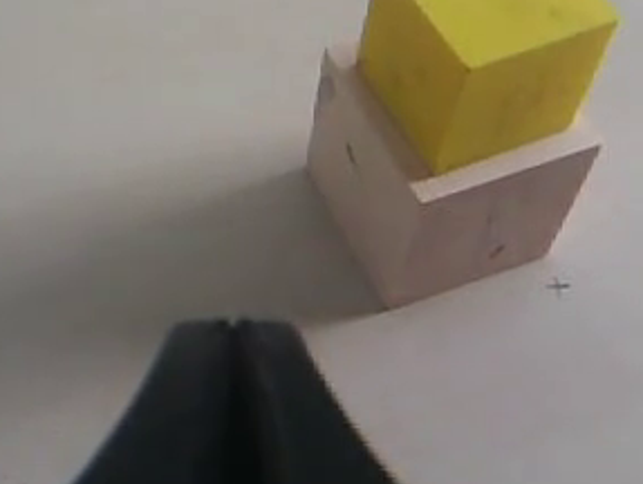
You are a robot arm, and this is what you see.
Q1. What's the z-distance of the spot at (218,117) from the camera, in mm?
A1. Looks like 508mm.

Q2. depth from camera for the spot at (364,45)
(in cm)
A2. About 41.6cm.

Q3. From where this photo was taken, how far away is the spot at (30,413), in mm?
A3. I'd say 419mm.

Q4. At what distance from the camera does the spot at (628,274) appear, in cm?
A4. The spot at (628,274) sits about 48.7cm away.

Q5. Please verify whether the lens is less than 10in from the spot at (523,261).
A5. no

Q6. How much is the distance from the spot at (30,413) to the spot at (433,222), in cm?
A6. The distance is about 16.7cm.

